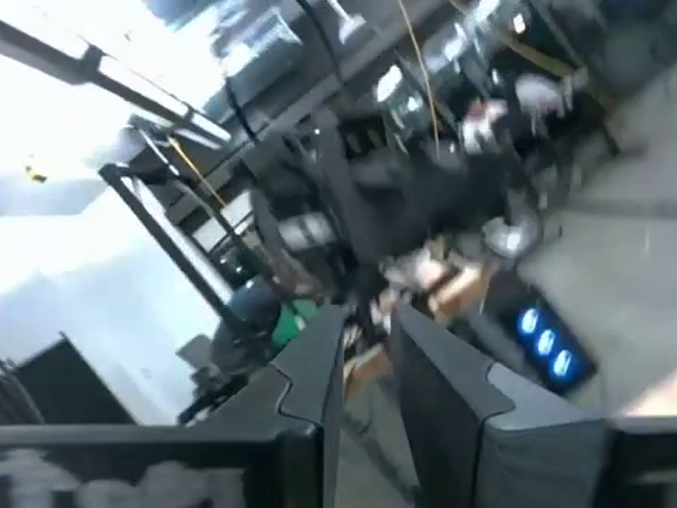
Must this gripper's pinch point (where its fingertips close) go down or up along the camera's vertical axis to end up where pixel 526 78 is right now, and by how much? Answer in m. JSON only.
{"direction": "up", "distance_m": 1.740}

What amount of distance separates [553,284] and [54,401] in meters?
3.290

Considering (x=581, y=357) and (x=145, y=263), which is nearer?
(x=581, y=357)

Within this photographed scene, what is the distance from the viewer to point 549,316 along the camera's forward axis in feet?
6.746

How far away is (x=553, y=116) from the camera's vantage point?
178.82 inches

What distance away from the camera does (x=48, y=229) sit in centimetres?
339.3

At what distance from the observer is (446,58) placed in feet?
14.314

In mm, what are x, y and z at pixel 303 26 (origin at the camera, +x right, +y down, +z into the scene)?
(-306, -2018, 4039)

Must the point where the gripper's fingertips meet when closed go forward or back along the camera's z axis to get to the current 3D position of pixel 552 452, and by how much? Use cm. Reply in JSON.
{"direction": "back", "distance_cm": 6.5}

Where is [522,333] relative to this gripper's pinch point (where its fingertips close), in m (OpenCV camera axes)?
(0.809, 0.335, 1.935)

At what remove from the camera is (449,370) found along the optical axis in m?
0.073

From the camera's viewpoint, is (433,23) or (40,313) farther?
(433,23)

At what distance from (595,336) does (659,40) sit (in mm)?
3891

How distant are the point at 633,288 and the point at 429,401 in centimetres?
283.4

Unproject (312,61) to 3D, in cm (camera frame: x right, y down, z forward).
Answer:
(-23.1, -170.6, 404.7)

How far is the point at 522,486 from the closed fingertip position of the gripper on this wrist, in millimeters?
61

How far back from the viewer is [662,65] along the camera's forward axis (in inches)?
180.26

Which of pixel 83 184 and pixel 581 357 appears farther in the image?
pixel 83 184

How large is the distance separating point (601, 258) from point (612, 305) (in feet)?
2.085

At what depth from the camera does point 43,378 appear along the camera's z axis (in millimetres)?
2821

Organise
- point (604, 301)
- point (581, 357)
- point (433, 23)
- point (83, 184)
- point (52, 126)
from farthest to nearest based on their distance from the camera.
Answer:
point (433, 23) > point (83, 184) > point (52, 126) > point (604, 301) > point (581, 357)

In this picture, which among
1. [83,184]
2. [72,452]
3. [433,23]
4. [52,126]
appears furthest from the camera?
[433,23]

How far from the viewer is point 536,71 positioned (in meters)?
4.493

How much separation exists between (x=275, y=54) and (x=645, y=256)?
315.8cm

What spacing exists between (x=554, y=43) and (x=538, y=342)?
3688 millimetres

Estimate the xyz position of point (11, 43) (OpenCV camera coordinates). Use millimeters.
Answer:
(-1201, -776, 1652)

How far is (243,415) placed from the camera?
0.197 feet
